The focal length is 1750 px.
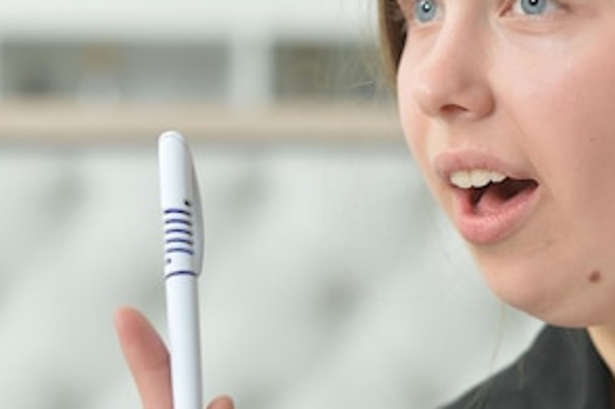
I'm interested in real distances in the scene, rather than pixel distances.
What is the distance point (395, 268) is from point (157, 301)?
246 mm

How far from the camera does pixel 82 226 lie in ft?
5.72

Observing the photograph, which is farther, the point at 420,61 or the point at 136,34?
the point at 136,34

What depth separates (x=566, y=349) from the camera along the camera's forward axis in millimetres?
1199

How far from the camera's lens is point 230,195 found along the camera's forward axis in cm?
176

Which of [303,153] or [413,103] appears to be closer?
[413,103]

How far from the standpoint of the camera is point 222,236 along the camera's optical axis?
1750mm

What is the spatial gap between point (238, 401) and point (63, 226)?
0.25 metres

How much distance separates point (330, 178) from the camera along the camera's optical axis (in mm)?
1791

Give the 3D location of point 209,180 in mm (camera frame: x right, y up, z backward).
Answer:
(-98, 24, -1759)

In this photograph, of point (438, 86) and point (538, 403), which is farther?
point (538, 403)

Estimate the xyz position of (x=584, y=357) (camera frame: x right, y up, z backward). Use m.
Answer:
(0.18, -0.10, -1.16)

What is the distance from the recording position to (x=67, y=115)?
1743mm

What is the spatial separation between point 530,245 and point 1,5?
94.6 inches

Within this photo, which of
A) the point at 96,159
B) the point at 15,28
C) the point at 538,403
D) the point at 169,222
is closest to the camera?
the point at 169,222

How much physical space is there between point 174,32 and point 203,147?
1.55 metres

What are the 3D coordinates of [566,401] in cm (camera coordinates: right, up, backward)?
(17, -13, -116)

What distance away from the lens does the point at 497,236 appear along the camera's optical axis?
37.9 inches

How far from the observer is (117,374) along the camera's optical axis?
174 cm

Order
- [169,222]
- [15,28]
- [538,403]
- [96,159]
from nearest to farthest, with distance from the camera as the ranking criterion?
[169,222] < [538,403] < [96,159] < [15,28]

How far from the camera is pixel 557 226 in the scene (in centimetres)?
97

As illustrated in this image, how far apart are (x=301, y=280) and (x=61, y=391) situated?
0.26m

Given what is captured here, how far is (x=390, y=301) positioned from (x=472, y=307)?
0.27 feet
